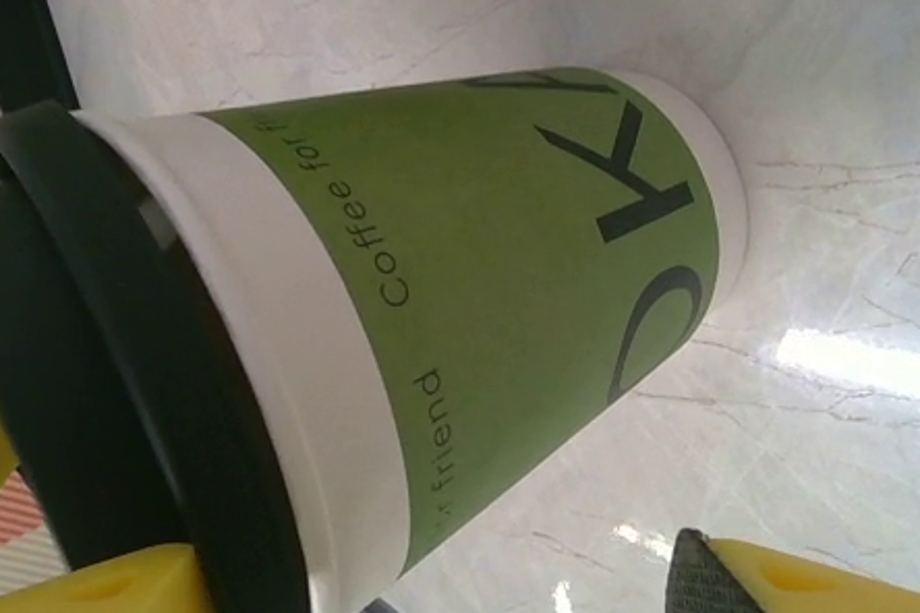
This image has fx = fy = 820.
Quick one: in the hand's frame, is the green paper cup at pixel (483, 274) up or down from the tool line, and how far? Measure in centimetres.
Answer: 2.5 up
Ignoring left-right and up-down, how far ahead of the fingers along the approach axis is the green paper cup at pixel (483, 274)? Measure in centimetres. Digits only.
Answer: 2.9
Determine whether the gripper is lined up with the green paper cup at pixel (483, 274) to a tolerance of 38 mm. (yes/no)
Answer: yes
